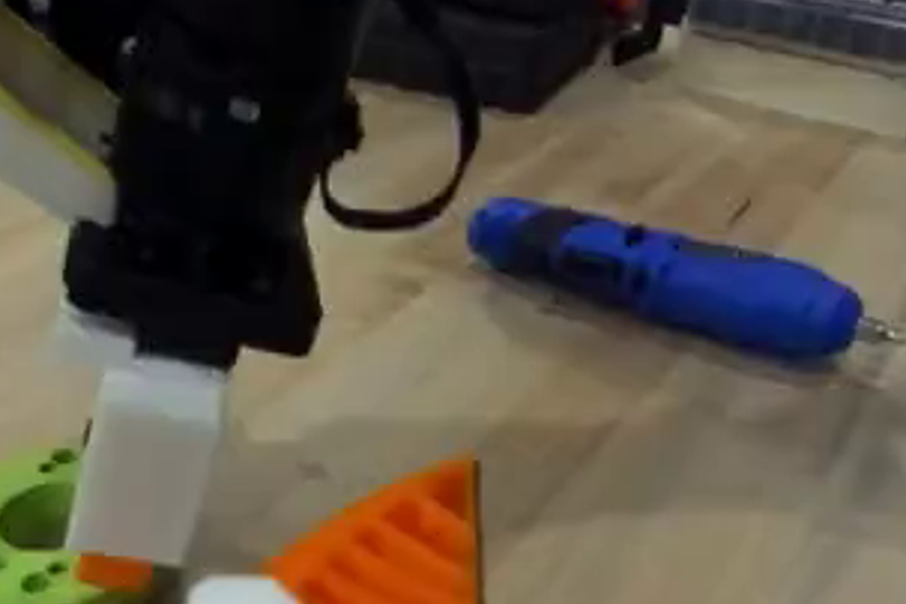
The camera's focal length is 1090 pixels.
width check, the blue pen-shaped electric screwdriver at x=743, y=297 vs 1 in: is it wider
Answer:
yes
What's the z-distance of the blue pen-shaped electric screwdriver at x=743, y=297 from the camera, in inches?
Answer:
20.7 in
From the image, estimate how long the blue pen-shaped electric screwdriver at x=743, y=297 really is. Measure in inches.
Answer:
9.2 in
